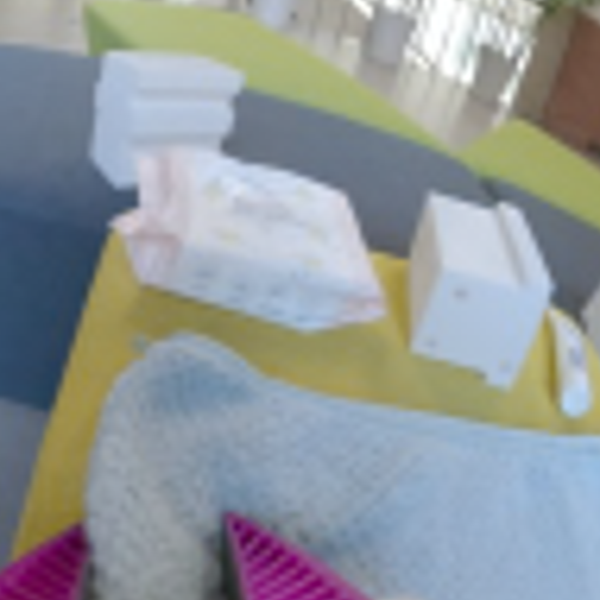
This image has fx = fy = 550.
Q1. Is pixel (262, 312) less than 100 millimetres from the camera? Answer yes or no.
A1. No.

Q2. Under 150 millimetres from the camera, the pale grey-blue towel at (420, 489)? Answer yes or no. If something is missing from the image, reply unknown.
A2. No.

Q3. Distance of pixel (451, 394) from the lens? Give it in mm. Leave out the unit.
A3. 319

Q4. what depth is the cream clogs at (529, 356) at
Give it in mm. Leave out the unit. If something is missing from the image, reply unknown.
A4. unknown

